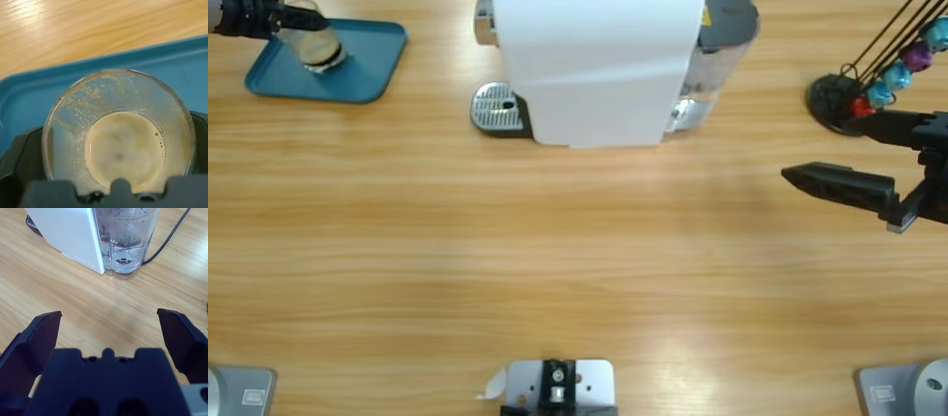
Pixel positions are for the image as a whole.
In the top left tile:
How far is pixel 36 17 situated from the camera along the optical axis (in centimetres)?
22.3

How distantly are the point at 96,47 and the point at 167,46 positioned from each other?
65 millimetres

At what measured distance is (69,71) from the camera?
0.638 feet

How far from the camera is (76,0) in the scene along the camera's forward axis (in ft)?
0.727

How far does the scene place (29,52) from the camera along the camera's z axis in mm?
214

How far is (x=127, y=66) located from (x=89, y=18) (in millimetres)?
62

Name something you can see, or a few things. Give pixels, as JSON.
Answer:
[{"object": "little tan-brown coffee", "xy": [120, 152]}, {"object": "tumbler", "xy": [119, 99]}]

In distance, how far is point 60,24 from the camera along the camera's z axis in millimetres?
217

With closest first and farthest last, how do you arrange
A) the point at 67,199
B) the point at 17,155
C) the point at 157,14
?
the point at 67,199
the point at 17,155
the point at 157,14

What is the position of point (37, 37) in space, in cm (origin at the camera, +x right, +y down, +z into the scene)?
(-6.5, -6.4, 21.7)

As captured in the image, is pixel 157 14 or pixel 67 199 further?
pixel 157 14

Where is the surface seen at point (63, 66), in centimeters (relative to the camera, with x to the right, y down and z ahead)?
(-3.6, -3.3, 19.1)

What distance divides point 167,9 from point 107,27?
0.193ft

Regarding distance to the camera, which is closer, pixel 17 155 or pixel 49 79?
pixel 17 155

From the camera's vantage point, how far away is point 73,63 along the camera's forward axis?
191 mm

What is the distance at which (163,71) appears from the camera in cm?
18.8

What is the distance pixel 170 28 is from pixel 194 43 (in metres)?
0.030

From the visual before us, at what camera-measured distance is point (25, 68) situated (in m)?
0.210
